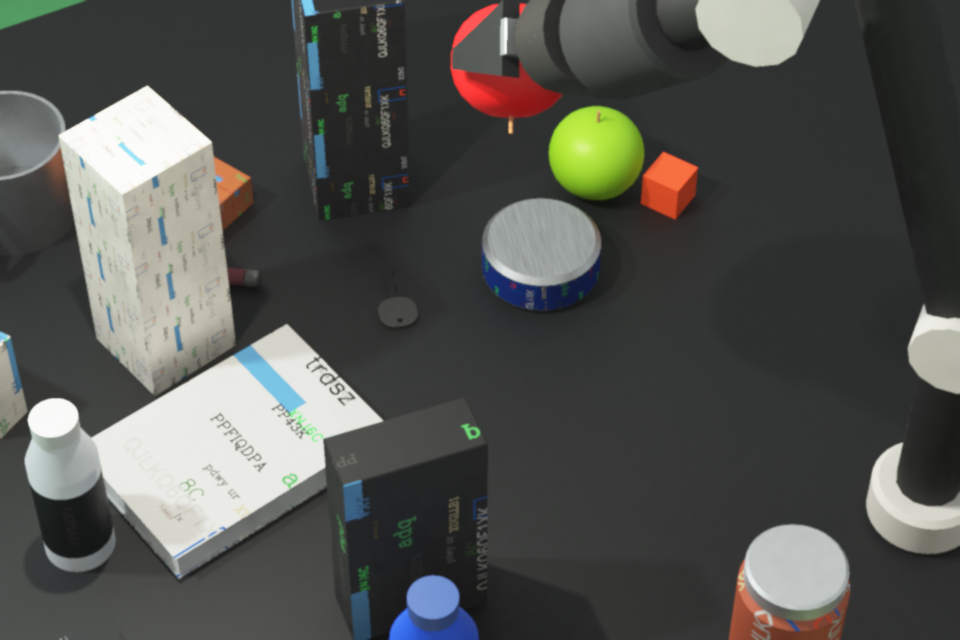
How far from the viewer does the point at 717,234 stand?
1729 millimetres

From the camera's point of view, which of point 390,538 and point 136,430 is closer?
point 390,538

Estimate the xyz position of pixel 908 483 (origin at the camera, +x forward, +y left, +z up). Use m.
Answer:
(1.518, -0.277, -0.106)

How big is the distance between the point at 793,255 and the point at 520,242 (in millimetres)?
204

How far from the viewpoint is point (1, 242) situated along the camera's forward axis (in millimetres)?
1703

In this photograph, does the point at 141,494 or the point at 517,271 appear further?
the point at 517,271

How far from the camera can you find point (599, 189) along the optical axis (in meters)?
1.717

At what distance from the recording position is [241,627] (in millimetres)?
1503

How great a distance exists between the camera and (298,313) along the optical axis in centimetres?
167.8

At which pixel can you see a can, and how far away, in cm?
(541, 254), 166.8 cm

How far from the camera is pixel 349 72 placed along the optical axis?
64.26 inches

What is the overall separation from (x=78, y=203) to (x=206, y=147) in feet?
0.340

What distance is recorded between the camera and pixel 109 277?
1574 millimetres

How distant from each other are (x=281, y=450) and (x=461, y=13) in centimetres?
47.6

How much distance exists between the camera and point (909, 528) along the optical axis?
4.990 ft

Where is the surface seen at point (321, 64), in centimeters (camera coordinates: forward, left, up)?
(162.1, 10.9, 17.6)

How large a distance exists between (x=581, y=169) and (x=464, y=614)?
44.3 centimetres

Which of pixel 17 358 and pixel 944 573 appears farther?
pixel 17 358

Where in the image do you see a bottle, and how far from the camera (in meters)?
[68,488], 1.464 meters
